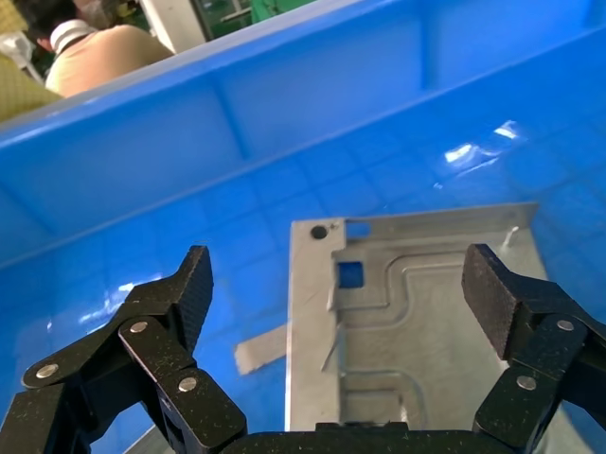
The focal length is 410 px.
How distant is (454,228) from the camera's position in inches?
8.40

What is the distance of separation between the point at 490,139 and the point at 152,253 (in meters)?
0.225

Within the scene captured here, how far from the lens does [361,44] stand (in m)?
0.251

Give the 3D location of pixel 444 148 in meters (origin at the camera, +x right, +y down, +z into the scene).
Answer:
(0.091, -0.051, 0.265)

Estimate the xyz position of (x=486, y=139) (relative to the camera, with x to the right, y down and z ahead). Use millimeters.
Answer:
(118, -56, 263)

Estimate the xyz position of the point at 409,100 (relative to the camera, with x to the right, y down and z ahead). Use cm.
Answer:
(7.5, -8.9, 29.1)

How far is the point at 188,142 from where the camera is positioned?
256 millimetres

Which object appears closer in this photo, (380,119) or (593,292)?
(593,292)

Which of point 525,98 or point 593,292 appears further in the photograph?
point 525,98

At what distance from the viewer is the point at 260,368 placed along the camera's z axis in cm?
20.0

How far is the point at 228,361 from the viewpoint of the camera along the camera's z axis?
0.674 feet

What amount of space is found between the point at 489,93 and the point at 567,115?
0.052 metres

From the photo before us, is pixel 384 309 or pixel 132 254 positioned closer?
pixel 384 309

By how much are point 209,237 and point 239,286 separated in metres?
0.042

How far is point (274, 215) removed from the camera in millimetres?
257

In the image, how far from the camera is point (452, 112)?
28.3 centimetres

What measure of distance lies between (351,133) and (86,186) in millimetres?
175

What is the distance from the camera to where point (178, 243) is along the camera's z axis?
25.7 cm

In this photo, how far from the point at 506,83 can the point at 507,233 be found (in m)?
0.135

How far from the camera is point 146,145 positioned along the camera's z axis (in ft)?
0.815

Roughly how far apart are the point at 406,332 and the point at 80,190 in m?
0.208
